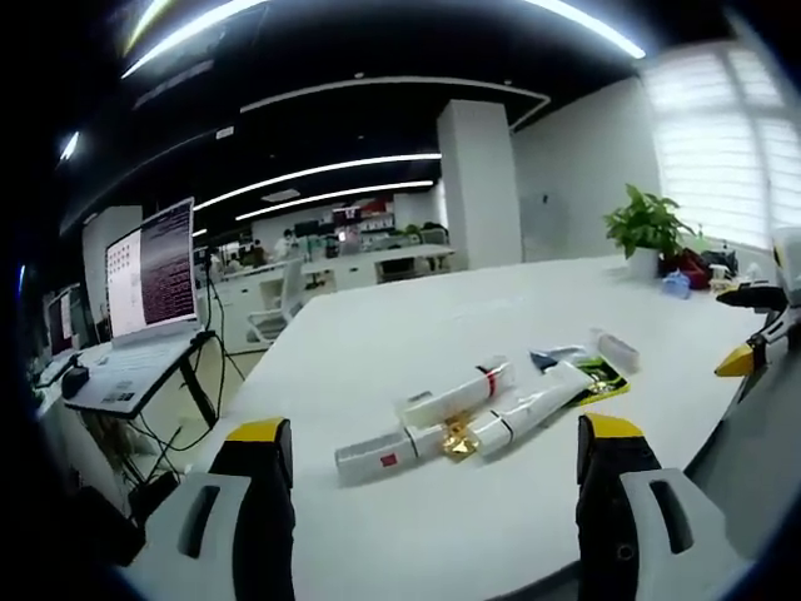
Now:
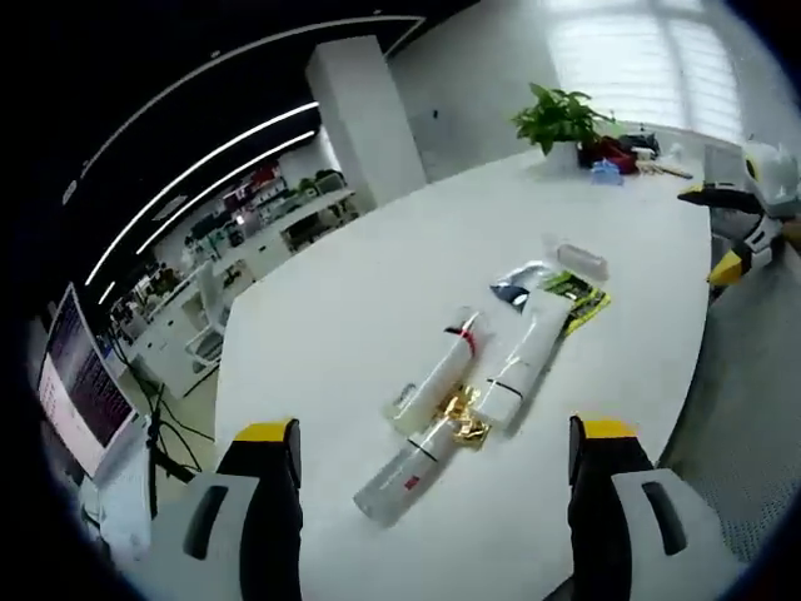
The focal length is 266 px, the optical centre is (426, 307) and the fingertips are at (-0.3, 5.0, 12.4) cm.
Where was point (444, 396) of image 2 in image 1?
[452, 415]
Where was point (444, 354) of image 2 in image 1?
[466, 382]
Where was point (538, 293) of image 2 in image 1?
[567, 366]
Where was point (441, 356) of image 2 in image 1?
[462, 382]
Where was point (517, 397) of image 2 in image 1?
[508, 433]
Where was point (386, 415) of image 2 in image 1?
[398, 406]
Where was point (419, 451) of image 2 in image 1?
[409, 441]
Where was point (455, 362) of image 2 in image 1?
[472, 392]
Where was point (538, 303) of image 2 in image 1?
[563, 373]
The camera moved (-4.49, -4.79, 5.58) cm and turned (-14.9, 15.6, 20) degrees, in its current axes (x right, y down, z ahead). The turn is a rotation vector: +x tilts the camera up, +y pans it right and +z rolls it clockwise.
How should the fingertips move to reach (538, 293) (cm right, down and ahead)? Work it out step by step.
Same point in image 1: (567, 366)
Lens distortion: too large to triangulate
Depth ≈ 32.5 cm
Right of the camera ≈ 14.6 cm
Down from the camera ≈ -1.8 cm
From the fingertips = (right, down, depth) - fingertips = (14.6, -1.8, 32.5) - (-0.3, 5.0, 12.4) = (14.9, -6.8, 20.1) cm
Between the fingers? no
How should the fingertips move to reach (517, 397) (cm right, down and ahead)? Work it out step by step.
Same point in image 1: (508, 433)
Lens distortion: too large to triangulate
Depth ≈ 22.8 cm
Right of the camera ≈ 8.5 cm
Down from the camera ≈ 8.4 cm
From the fingertips = (right, down, depth) - fingertips = (8.5, 8.4, 22.8) - (-0.3, 5.0, 12.4) = (8.8, 3.4, 10.4) cm
Between the fingers? no
